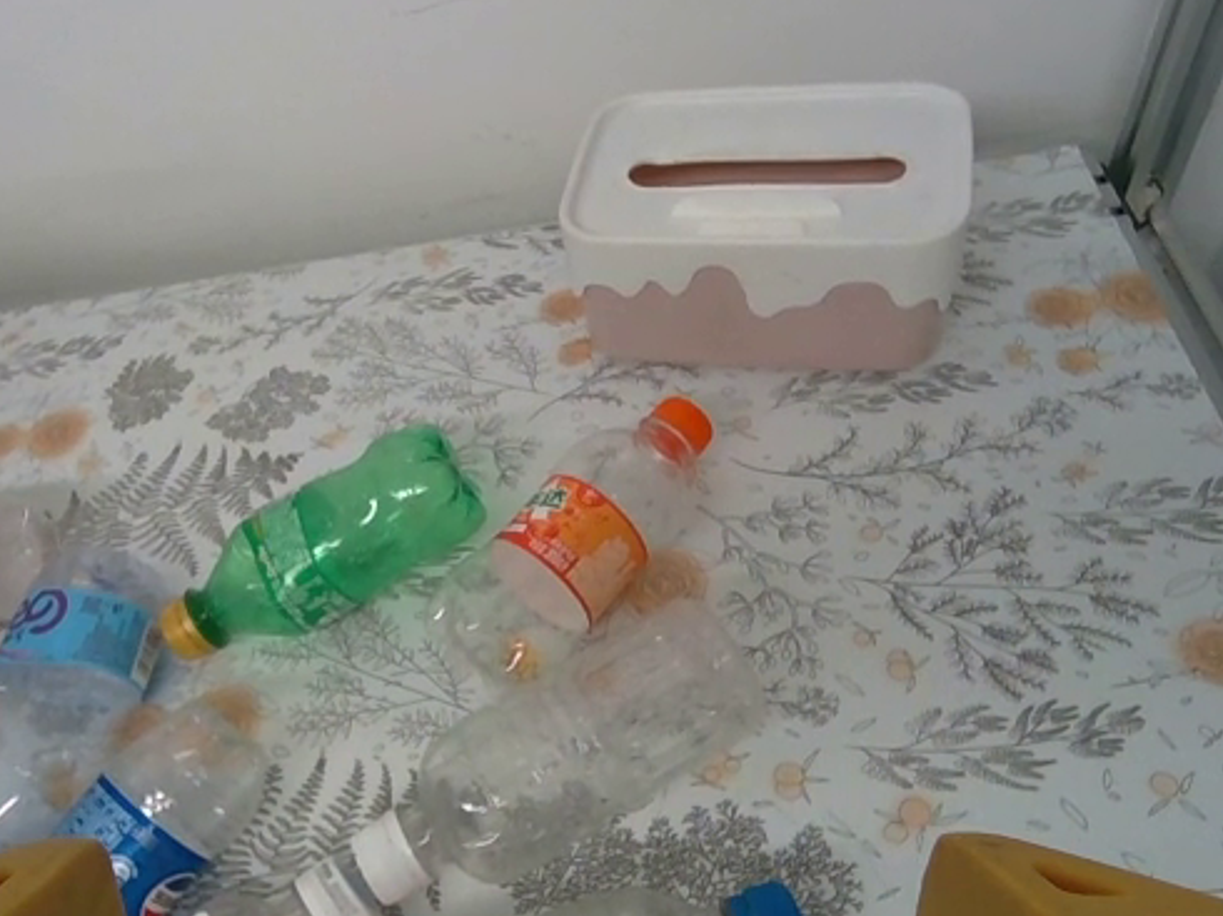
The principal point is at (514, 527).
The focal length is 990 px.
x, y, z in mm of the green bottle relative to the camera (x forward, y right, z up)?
(437, -84, -9)
